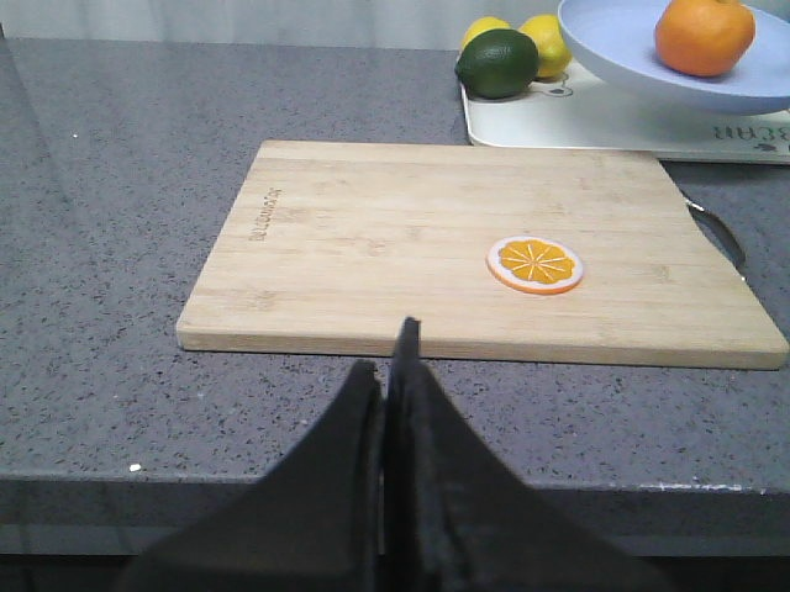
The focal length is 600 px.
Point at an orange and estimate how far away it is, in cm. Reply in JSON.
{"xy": [531, 264], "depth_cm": 37.1}
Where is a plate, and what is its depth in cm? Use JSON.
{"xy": [607, 33], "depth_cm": 54.1}
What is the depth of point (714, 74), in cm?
49.1
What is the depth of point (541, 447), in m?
0.288
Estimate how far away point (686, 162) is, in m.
0.530
